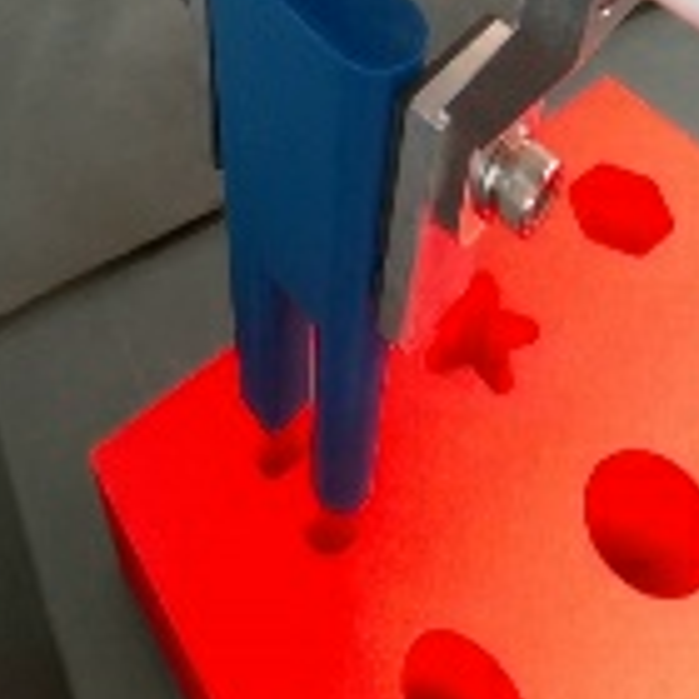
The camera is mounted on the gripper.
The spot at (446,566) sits 21 centimetres from the camera.
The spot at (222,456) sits 23 centimetres from the camera.
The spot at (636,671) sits 20 centimetres from the camera.
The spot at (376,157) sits 12 centimetres from the camera.
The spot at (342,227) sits 13 centimetres from the camera.
